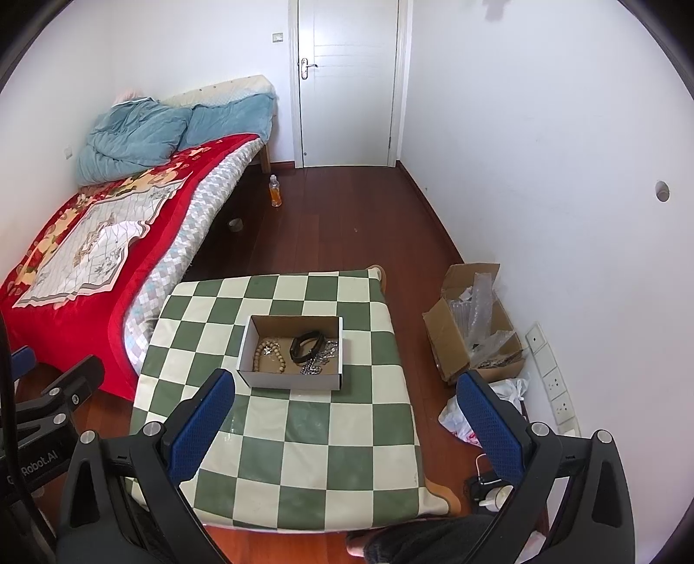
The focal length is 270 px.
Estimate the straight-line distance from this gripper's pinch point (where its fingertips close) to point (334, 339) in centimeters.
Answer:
42.3

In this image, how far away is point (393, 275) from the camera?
133.4 cm

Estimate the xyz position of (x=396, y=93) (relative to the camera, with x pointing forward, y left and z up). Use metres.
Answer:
(1.775, -0.435, 1.709)

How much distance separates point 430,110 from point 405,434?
72.97 inches

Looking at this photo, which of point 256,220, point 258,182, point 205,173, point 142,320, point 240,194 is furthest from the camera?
point 258,182

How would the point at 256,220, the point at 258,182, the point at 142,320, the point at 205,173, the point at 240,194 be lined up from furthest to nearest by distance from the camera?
the point at 258,182 > the point at 240,194 > the point at 256,220 > the point at 205,173 > the point at 142,320

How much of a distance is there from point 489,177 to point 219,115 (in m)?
1.953

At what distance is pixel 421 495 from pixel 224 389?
1.376 feet

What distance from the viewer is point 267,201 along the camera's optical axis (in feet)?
6.035

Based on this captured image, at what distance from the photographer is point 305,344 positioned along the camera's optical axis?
538 mm

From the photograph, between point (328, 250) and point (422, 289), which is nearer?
point (422, 289)

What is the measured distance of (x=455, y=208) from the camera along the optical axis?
1344 mm

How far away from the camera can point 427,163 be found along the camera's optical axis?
65.23 inches

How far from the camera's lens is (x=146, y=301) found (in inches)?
23.10

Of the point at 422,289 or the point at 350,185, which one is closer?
the point at 422,289

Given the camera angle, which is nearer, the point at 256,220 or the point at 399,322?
the point at 399,322

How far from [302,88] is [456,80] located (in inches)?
51.31

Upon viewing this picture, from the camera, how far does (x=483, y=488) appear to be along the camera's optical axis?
0.628 metres

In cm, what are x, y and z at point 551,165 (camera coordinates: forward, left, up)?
(58.0, -65.0, 40.6)

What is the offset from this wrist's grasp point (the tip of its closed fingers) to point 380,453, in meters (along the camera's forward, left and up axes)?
(0.265, -0.058, -0.232)

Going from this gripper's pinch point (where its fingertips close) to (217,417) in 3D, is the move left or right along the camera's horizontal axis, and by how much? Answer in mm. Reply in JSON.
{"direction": "left", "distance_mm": 51}

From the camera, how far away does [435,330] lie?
956 millimetres

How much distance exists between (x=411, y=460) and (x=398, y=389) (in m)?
0.139

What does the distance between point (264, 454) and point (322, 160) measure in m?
2.420

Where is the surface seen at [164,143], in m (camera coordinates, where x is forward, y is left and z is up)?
(1.356, 1.290, 1.083)

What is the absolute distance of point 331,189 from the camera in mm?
1964

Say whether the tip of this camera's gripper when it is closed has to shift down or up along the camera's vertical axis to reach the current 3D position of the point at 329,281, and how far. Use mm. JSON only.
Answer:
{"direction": "up", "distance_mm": 69}
